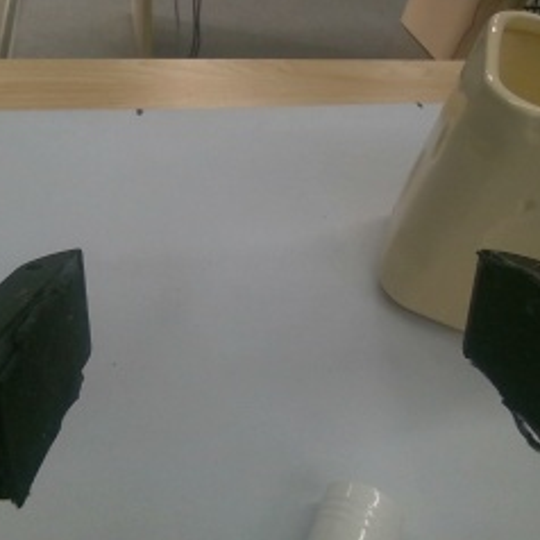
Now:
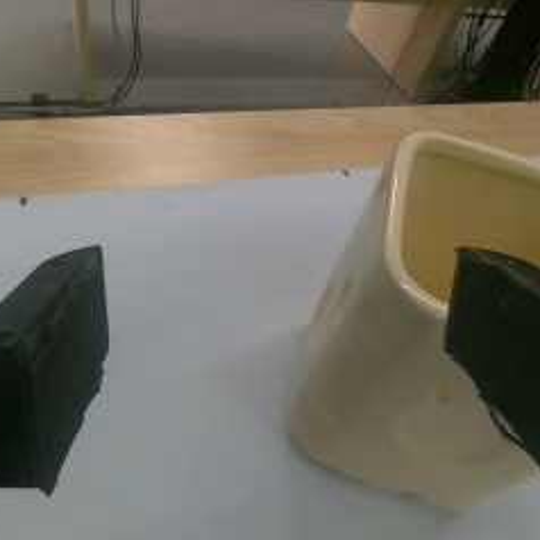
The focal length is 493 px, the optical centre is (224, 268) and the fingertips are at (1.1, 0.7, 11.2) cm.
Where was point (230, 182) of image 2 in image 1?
[313, 106]
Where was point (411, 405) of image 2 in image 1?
[501, 217]
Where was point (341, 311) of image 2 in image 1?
[437, 155]
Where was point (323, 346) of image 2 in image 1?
[416, 193]
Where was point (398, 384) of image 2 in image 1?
[491, 197]
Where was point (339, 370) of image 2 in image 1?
[435, 202]
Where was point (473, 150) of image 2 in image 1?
out of view
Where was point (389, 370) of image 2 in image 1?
[484, 184]
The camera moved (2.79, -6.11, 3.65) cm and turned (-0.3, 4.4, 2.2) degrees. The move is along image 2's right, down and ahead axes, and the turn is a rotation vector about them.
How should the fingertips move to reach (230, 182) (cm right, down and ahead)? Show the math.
Same point in image 1: (313, 106)
Lens distortion: small
Without the rotation = (313, 106) rotated by (0.3, -4.4, -2.2) degrees = (268, 102)
Shift in y = 102 - 182 = -80 px
Pixels from centre = 102 - 268 = -166 px
Depth = (focal length * move down - pixels from centre * move ahead) / shift = (493 * (-6.11) - (-166) * 3.65) / (-80) = (-3012.23 - (-605.9)) / (-80) = -2406.33 / (-80) = 30.1 cm
Right of the camera = (x - centre x) * depth / focal length = (230 - 224) * 30.1 / 493 = 0.4 cm
Down from the camera = (y - centre y) * depth / focal length = (182 - 268) * 30.1 / 493 = -5.3 cm
From the fingertips = (right, down, depth) - fingertips = (0.4, -5.3, 30.1) - (1.1, 0.7, 11.2) = (-0.7, -6.0, 18.9) cm
Between the fingers? no
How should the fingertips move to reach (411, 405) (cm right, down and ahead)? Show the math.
Same point in image 1: (501, 217)
Lens distortion: small
Without the rotation = (501, 217) rotated by (0.3, -4.4, -2.2) degrees = (451, 207)
Shift in y = 207 - 405 = -198 px
Pixels from centre = 207 - 268 = -61 px
Depth = (focal length * move down - pixels from centre * move ahead) / shift = (493 * (-6.11) - (-61) * 3.65) / (-198) = (-3012.23 - (-222.65)) / (-198) = -2789.58 / (-198) = 14.1 cm
Right of the camera = (x - centre x) * depth / focal length = (411 - 224) * 14.1 / 493 = 5.3 cm
Down from the camera = (y - centre y) * depth / focal length = (405 - 268) * 14.1 / 493 = 3.9 cm
From the fingertips = (right, down, depth) - fingertips = (5.3, 3.9, 14.1) - (1.1, 0.7, 11.2) = (4.2, 3.2, 2.9) cm
Between the fingers? no
